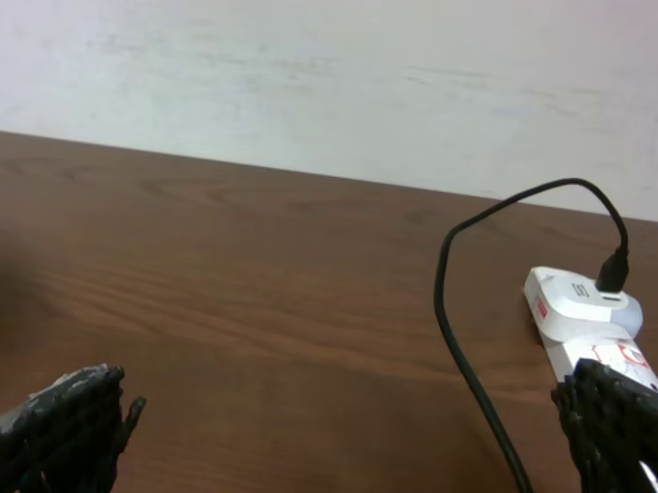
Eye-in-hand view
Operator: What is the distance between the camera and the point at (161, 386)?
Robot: I'd say 11.6 in.
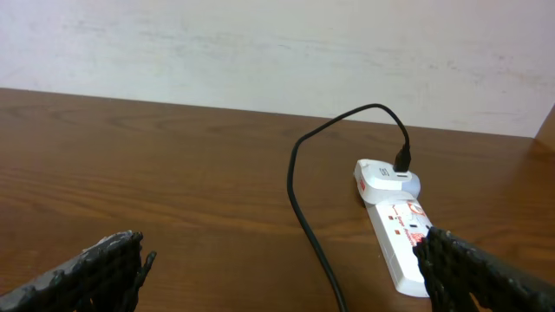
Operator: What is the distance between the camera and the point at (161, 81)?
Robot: I'd say 23.0 in.
